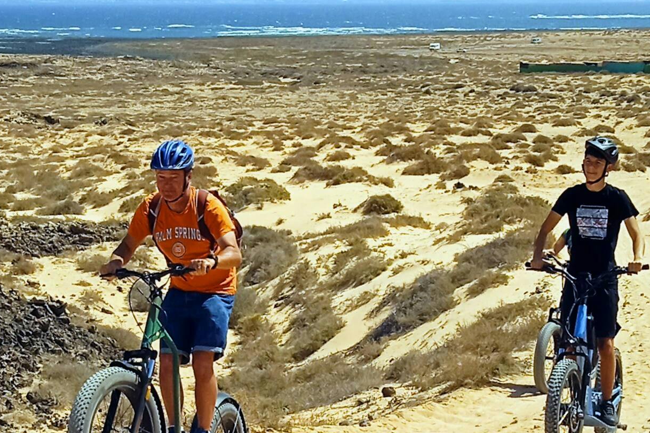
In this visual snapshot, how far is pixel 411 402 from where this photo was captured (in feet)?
28.5

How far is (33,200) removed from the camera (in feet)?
76.2

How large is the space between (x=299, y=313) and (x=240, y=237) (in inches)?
360

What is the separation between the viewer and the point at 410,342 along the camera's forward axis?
1179 cm

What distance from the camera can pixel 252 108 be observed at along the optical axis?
160 ft

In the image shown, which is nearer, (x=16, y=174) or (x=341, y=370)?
(x=341, y=370)

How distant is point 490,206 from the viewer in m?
18.9

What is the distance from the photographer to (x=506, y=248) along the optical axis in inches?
555

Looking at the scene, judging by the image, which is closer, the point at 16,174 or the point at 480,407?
the point at 480,407

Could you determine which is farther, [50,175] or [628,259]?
[50,175]

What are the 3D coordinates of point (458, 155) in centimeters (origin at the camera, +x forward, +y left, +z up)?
(2675, -356, 162)

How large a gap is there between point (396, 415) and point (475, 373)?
4.12ft

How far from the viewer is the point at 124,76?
70.9m

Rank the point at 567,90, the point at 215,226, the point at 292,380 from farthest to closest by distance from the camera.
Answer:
1. the point at 567,90
2. the point at 292,380
3. the point at 215,226

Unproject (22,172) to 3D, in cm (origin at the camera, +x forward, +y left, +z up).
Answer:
(2685, 818, 119)

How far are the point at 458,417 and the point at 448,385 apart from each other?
979 mm

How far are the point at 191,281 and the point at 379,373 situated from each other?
19.9 ft

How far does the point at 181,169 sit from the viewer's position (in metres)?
4.79

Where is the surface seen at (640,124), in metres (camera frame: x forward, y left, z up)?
(33.49, -10.53, 3.07)

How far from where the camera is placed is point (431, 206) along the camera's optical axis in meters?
21.1

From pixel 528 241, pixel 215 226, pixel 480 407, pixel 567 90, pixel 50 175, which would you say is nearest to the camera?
pixel 215 226

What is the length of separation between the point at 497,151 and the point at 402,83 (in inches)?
1343

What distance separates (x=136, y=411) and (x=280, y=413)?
4106 mm
